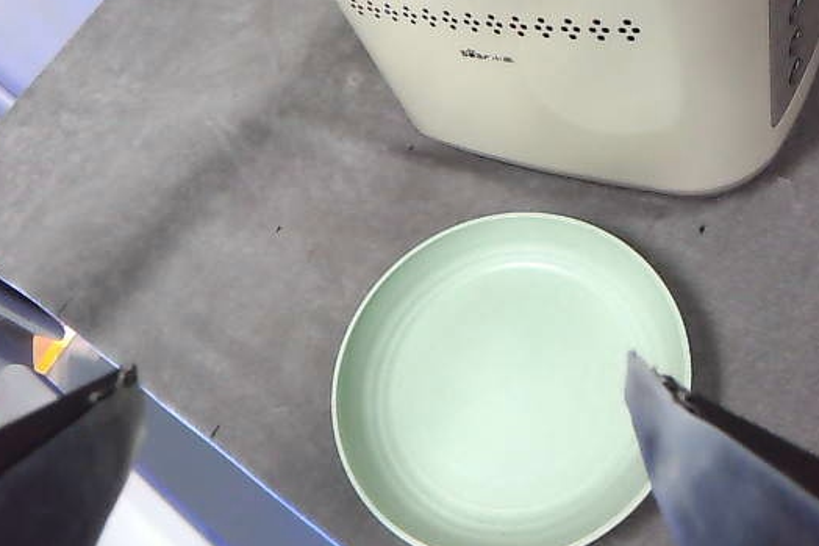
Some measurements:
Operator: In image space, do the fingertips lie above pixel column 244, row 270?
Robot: No
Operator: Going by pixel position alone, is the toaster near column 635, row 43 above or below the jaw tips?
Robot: Above
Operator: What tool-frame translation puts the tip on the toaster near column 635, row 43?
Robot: Right 4.2 inches; up 1.7 inches; forward 8.1 inches
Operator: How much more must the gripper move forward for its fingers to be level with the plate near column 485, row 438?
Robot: Around 8.4 inches
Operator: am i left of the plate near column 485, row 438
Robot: Yes
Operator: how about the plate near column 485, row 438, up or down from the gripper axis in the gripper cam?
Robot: Down
